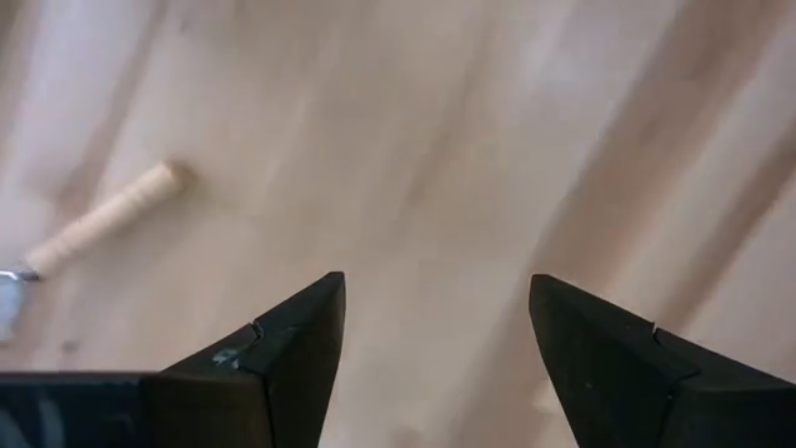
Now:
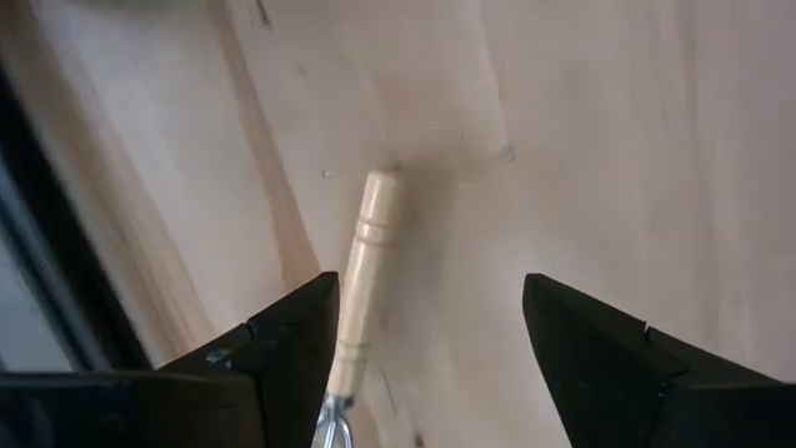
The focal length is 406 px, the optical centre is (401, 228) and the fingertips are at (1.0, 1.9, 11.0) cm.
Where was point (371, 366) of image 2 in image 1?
[77, 270]
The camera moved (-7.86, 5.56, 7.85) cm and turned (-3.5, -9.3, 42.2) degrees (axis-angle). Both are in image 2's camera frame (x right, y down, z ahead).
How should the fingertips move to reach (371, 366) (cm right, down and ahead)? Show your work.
Same point in image 1: (77, 270)
Lens distortion: small
Without the rotation = (77, 270) rotated by (3.5, 9.3, -42.2) degrees = (261, 407)
Shift in x = 261 - 371 = -110 px
Pixels from centre = 261 - 401 = -140 px
Depth = (focal length * move right - pixels from centre * move ahead) / shift = (406 * (-7.86) - (-140) * 7.85) / (-110) = (-3191.16 - (-1099)) / (-110) = -2092.16 / (-110) = 19.0 cm
Right of the camera = (x - centre x) * depth / focal length = (371 - 401) * 19.0 / 406 = -1.4 cm
Down from the camera = (y - centre y) * depth / focal length = (366 - 228) * 19.0 / 406 = 6.5 cm
From the fingertips = (right, down, depth) - fingertips = (-1.4, 6.5, 19.0) - (1.0, 1.9, 11.0) = (-2.4, 4.6, 8.0) cm
Between the fingers? no
